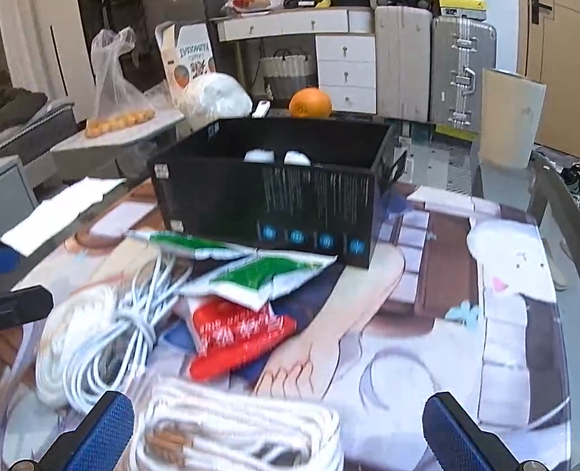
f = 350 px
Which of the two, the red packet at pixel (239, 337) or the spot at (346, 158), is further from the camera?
The farther one is the spot at (346, 158).
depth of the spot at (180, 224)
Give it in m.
I'd estimate 0.288 m.
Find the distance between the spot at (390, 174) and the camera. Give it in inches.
I'd say 10.2 in.
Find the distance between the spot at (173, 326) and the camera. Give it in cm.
Roughly 21.1 cm.
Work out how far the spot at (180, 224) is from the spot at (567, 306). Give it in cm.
About 31.8 cm apart.
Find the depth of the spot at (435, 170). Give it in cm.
It's 39.8 cm away.
